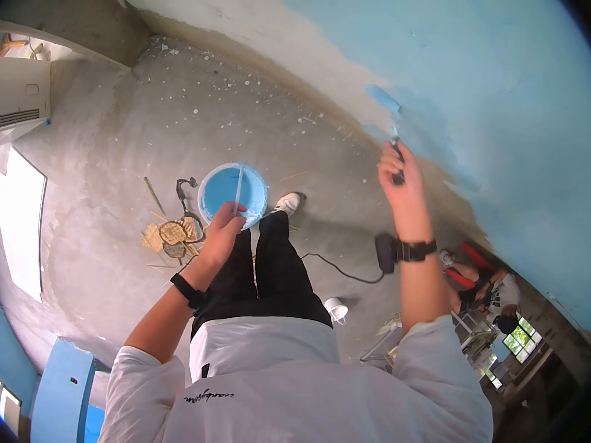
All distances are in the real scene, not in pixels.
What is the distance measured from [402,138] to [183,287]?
80.3 centimetres

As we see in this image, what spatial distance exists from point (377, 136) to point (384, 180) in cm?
56.5

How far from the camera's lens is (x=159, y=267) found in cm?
118.3

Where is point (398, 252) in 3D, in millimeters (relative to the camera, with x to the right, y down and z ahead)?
(176, 54, 359)

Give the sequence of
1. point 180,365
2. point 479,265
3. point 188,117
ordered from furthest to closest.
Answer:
1. point 479,265
2. point 188,117
3. point 180,365

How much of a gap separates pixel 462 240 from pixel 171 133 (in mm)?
2698

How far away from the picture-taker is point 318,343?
511mm

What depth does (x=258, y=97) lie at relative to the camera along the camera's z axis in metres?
0.967

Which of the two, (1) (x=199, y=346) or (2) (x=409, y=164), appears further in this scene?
(1) (x=199, y=346)

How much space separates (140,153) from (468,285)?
2.790 metres

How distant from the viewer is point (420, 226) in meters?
0.345

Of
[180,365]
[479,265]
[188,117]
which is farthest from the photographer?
[479,265]

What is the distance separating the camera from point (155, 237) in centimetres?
110.1

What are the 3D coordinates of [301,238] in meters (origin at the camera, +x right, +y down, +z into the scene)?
(0.036, 0.105, 1.383)

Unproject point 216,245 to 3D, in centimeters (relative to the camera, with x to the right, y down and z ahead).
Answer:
(-13.6, 4.3, 37.8)

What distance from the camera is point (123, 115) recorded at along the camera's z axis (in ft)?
2.547

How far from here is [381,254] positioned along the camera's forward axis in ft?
1.196

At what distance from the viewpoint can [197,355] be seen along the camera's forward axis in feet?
1.449

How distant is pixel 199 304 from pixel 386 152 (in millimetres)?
440

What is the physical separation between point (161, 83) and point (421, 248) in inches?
45.95

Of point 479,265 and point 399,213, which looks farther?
point 479,265

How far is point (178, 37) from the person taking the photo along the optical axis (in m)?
0.689
